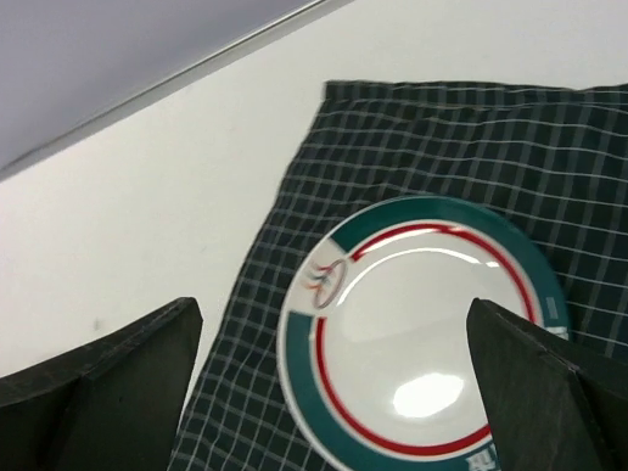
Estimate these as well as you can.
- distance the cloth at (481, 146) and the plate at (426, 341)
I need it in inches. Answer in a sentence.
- The cloth at (481, 146) and the plate at (426, 341) are 6.0 inches apart.
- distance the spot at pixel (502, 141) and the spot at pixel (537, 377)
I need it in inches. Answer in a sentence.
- The spot at pixel (502, 141) and the spot at pixel (537, 377) are 11.6 inches apart.
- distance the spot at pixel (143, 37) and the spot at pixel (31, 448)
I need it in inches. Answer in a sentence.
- The spot at pixel (143, 37) and the spot at pixel (31, 448) are 22.0 inches apart.
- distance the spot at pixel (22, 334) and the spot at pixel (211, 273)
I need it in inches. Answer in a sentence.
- The spot at pixel (22, 334) and the spot at pixel (211, 273) are 10.1 inches apart.
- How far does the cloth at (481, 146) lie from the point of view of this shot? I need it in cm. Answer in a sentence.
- From the viewpoint of this photo, the cloth at (481, 146) is 36.1 centimeters away.
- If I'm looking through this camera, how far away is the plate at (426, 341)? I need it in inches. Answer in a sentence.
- Seen from the camera, the plate at (426, 341) lies at a depth of 12.9 inches.
